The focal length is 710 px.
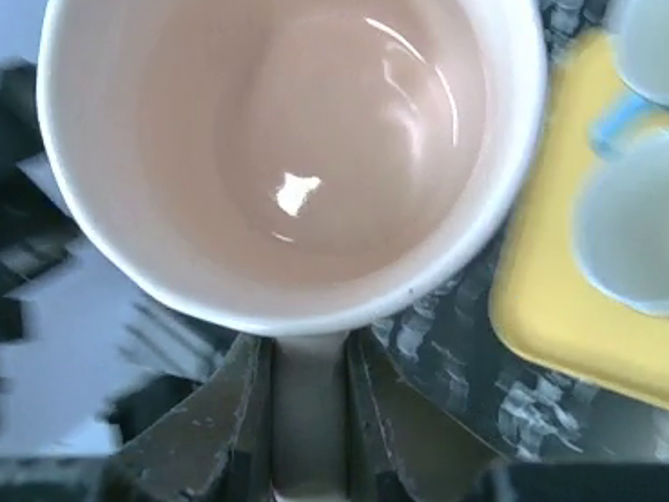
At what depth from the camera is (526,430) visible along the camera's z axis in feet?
1.528

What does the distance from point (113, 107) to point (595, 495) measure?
10.6cm

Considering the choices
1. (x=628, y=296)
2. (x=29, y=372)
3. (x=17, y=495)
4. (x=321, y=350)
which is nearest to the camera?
(x=17, y=495)

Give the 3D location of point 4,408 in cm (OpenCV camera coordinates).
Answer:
(-38.0, 18.1, 80.5)

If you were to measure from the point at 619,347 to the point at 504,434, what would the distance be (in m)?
0.099

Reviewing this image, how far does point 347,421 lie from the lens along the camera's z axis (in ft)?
0.375

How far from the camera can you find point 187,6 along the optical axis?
0.127m

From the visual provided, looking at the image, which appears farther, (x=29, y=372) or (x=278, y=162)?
(x=29, y=372)

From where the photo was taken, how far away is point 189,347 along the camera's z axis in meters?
0.774

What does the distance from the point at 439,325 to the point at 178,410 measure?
451 mm

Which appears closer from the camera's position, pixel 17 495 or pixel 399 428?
pixel 17 495

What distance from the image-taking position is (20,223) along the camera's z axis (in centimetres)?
33.0

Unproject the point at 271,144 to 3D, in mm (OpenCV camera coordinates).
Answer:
(-13, -22, 144)

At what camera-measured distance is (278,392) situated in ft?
0.407

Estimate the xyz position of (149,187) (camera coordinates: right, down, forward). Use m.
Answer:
(-0.033, -0.011, 0.126)

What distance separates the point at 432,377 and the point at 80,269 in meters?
0.475

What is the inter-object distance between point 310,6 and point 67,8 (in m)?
0.047

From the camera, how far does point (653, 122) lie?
40.8 cm

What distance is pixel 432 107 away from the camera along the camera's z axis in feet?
0.439

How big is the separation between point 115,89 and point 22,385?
0.786 meters

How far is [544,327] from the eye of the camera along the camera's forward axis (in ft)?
1.531

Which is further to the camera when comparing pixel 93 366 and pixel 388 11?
pixel 93 366

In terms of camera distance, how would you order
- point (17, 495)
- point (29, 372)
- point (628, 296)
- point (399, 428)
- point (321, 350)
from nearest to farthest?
point (17, 495) < point (399, 428) < point (321, 350) < point (628, 296) < point (29, 372)
